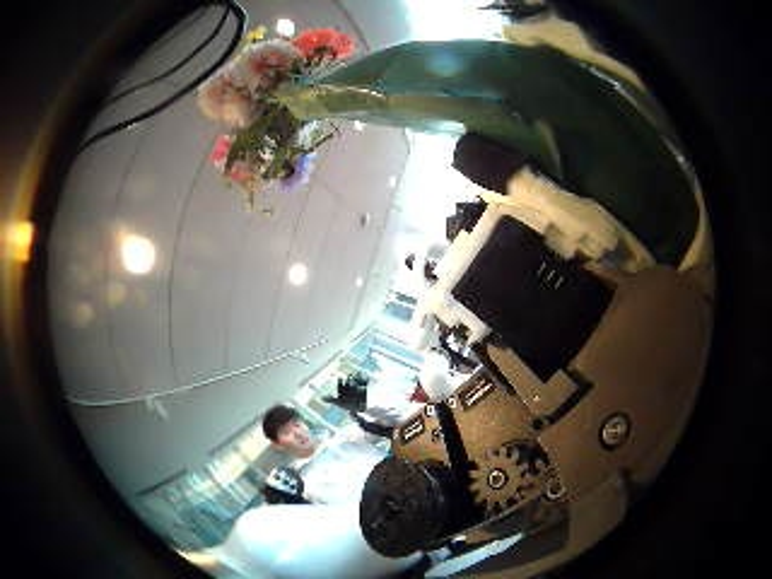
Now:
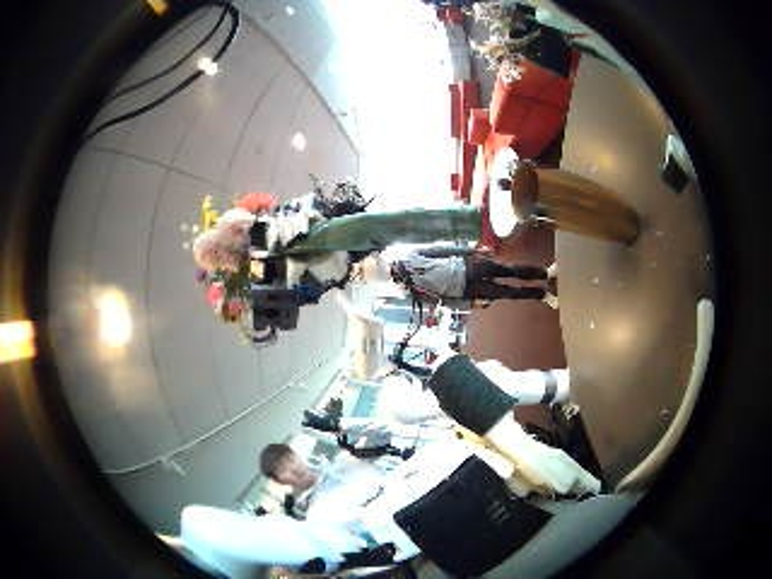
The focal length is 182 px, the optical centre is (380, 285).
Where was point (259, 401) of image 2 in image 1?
[260, 362]
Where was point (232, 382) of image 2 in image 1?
[241, 337]
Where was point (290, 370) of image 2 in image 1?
[297, 339]
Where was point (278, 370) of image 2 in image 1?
[286, 336]
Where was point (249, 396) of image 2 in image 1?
[253, 355]
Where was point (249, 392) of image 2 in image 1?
[254, 350]
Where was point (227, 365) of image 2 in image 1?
[241, 320]
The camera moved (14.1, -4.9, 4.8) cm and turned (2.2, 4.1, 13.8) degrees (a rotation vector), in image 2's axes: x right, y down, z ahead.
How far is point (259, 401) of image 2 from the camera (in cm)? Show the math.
In image 1: (260, 362)
Lens distortion: too large to triangulate
Depth ≈ 172.4 cm
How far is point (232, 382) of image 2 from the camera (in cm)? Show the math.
In image 1: (241, 337)
Lens distortion: too large to triangulate
Depth ≈ 139.4 cm
